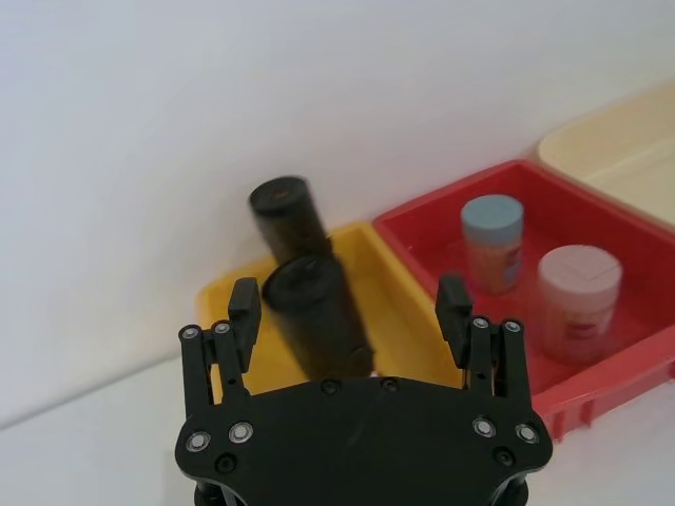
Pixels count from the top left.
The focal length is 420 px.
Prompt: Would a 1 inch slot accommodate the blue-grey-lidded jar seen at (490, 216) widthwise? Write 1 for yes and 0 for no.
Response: 0

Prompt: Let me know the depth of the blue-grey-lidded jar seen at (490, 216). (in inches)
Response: Approximately 14.5 inches.

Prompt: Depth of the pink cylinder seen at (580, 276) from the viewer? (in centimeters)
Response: About 28.7 centimeters from the camera.

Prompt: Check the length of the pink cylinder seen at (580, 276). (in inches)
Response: Roughly 3.6 inches.

